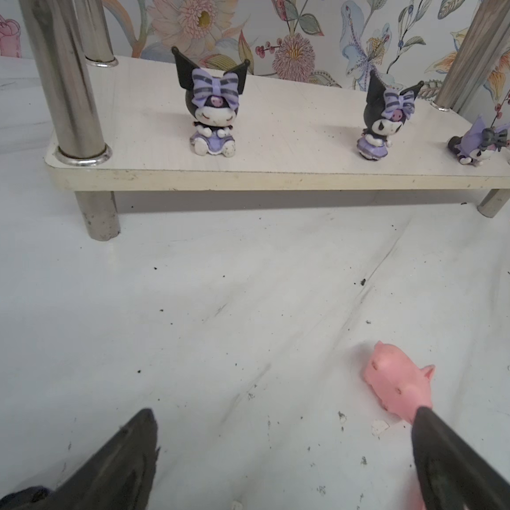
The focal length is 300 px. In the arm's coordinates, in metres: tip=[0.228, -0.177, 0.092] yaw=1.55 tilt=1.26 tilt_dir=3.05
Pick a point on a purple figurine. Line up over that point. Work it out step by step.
Purple figurine: at (391, 107)
Spot straight below the gripper: (244, 486)
Gap right in the picture ≈ 0.084 m
Gap up in the picture ≈ 0.221 m
Picture right, in the arm's axes = (cos(yaw), sin(yaw)) = (cos(1.55), sin(1.55)) = (0.021, 1.000)
Picture up, in the arm's axes = (-sin(yaw), cos(yaw)) = (-1.000, 0.021)
Move = gap right · picture right + gap up · picture up = 0.084 · (0.021, 1.000) + 0.221 · (-1.000, 0.021) = (-0.219, 0.089) m
Goal = tip + move = (0.228, -0.177) + (-0.219, 0.089) = (0.009, -0.088) m
Length of the move = √((-0.219)² + 0.089²) = 0.236 m
Lined up to begin with (within 0.02 m)? 0.236 ≥ 0.02, so no
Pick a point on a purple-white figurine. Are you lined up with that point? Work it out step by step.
Purple-white figurine: at (467, 145)
Spot straight below the gripper: (244, 486)
Gap right in the picture ≈ 0.204 m
Gap up in the picture ≈ 0.270 m
Picture right, in the arm's axes = (cos(yaw), sin(yaw)) = (cos(1.55), sin(1.55)) = (0.021, 1.000)
Picture up, in the arm's axes = (-sin(yaw), cos(yaw)) = (-1.000, 0.021)
Move = gap right · picture right + gap up · picture up = 0.204 · (0.021, 1.000) + 0.270 · (-1.000, 0.021) = (-0.266, 0.210) m
Goal = tip + move = (0.228, -0.177) + (-0.266, 0.210) = (-0.038, 0.033) m
Length of the move = √((-0.266)² + 0.210²) = 0.339 m
Lined up (within 0.02 m)? 0.339 ≥ 0.02, so no
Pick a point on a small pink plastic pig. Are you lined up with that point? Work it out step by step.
Small pink plastic pig: at (400, 382)
Spot straight below the gripper: (244, 486)
Gap right in the picture ≈ 0.087 m
Gap up in the picture ≈ 0.046 m
Picture right, in the arm's axes = (cos(yaw), sin(yaw)) = (cos(1.55), sin(1.55)) = (0.021, 1.000)
Picture up, in the arm's axes = (-sin(yaw), cos(yaw)) = (-1.000, 0.021)
Move = gap right · picture right + gap up · picture up = 0.087 · (0.021, 1.000) + 0.046 · (-1.000, 0.021) = (-0.044, 0.088) m
Goal = tip + move = (0.228, -0.177) + (-0.044, 0.088) = (0.184, -0.089) m
Length of the move = √((-0.044)² + 0.088²) = 0.098 m
Lined up (within 0.02 m)? 0.098 ≥ 0.02, so no
